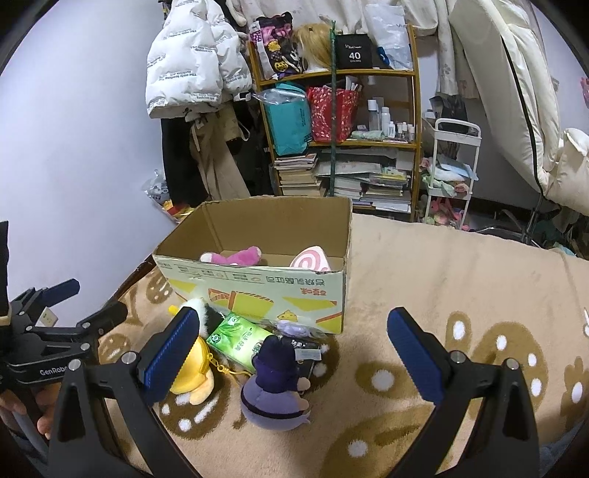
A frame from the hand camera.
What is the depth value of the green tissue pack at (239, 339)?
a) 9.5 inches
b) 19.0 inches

a) 9.5 inches

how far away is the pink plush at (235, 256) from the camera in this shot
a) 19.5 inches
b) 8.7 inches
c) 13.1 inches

c) 13.1 inches

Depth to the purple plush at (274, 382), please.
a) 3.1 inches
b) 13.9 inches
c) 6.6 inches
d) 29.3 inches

c) 6.6 inches

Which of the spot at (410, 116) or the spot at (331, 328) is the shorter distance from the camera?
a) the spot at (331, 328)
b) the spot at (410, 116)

a) the spot at (331, 328)

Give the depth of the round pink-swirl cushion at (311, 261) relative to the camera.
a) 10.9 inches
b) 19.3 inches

a) 10.9 inches

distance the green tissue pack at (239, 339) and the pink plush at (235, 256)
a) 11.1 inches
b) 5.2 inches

b) 5.2 inches

